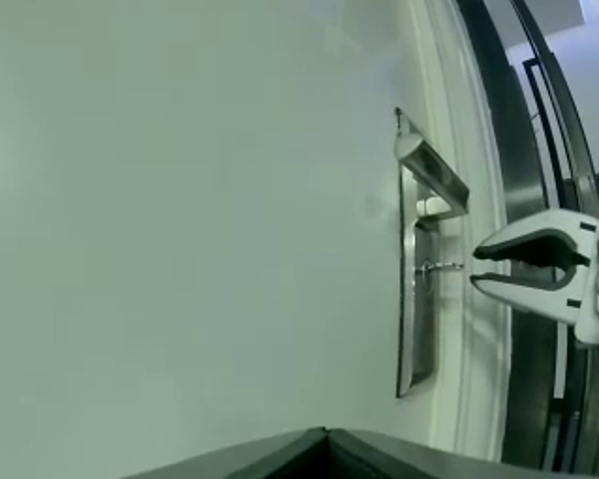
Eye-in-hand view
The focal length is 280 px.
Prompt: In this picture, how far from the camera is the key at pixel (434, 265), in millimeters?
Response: 301 mm

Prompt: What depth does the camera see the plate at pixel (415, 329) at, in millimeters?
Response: 261 mm

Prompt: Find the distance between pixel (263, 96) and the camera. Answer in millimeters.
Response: 209 mm

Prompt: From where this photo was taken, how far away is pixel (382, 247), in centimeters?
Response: 26.4 cm

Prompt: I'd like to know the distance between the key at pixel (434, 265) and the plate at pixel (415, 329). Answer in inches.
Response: 3.2 in

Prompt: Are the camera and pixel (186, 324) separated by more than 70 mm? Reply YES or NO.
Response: YES

